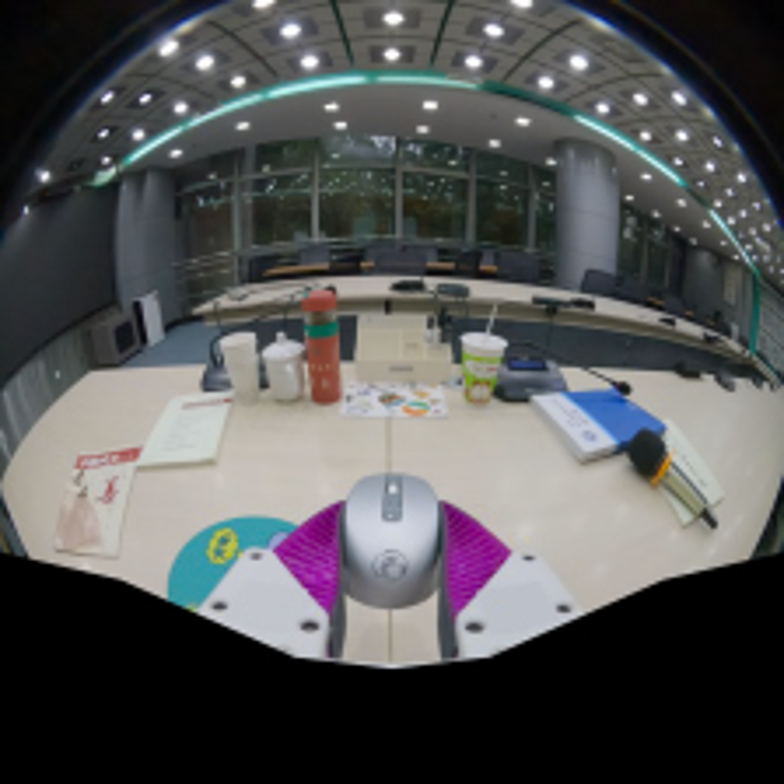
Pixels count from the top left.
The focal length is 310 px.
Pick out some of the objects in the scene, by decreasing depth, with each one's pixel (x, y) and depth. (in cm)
black microphone: [551, 306], 163.3 cm
cardboard box: [390, 348], 73.0 cm
black microphone: [215, 379], 66.4 cm
colorful sticker sheet: [400, 400], 63.5 cm
white lidded mug: [285, 362], 57.3 cm
white paper cup: [239, 348], 56.3 cm
white paper cup: [481, 351], 55.5 cm
red thermos bottle: [320, 306], 53.9 cm
white notebook: [190, 428], 50.9 cm
teal mouse pad: [201, 565], 27.0 cm

